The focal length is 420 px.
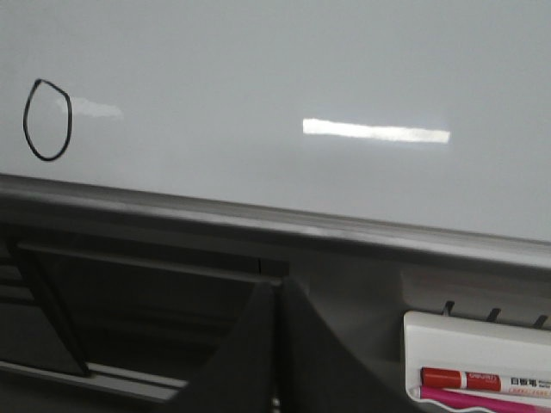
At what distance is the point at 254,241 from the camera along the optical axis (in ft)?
1.05

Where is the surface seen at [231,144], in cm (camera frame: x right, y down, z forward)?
(-3.5, -3.9, 30.7)

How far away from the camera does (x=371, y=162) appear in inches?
11.46

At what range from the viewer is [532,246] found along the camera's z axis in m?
0.29

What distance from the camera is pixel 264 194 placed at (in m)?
0.31

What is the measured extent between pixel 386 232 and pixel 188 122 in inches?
6.47

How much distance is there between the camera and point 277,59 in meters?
0.29

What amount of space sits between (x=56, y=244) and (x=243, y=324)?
1.376ft

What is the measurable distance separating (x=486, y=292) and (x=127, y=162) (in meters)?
0.32

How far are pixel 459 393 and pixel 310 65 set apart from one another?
29.3 centimetres

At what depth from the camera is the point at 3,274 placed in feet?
1.58

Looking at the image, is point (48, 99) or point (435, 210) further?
point (48, 99)

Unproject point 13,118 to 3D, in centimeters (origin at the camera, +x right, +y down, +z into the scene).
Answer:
(-21.0, -6.3, 33.7)

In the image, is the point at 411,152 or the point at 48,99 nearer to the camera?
the point at 411,152

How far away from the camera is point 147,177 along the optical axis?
32.4cm

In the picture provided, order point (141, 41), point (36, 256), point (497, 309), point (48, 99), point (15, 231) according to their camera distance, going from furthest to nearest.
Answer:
point (36, 256), point (15, 231), point (497, 309), point (48, 99), point (141, 41)

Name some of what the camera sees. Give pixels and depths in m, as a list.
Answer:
- white holder (478, 356): 0.381 m
- red marker (482, 379): 0.361 m

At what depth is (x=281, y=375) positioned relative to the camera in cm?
9.5
